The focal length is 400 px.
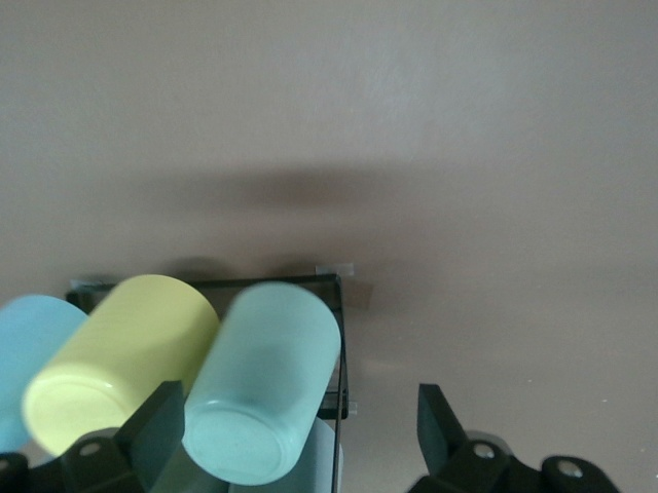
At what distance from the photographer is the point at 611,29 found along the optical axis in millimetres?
265

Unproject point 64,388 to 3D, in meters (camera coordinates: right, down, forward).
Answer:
(-0.116, 0.061, 0.170)

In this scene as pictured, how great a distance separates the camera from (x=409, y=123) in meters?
0.29

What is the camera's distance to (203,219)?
31.4 centimetres

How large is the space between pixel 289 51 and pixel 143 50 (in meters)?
0.10

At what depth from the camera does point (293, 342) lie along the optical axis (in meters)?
0.20

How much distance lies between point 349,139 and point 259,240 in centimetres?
10.5

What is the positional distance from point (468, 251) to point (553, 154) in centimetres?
9.3

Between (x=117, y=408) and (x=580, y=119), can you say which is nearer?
(x=117, y=408)

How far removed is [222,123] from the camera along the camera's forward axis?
0.29 m

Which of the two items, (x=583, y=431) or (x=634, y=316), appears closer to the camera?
(x=634, y=316)

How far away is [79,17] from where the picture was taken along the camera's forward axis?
27.7cm

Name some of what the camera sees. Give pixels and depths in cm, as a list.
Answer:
- mint green cup [266, 382]: 17.6 cm

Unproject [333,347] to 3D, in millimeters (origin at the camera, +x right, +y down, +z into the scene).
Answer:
(1, 57, 226)

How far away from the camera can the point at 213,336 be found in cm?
23.5

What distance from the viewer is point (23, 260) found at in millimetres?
331

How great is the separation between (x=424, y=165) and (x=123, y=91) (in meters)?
0.23

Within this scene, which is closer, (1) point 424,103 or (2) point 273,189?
(1) point 424,103
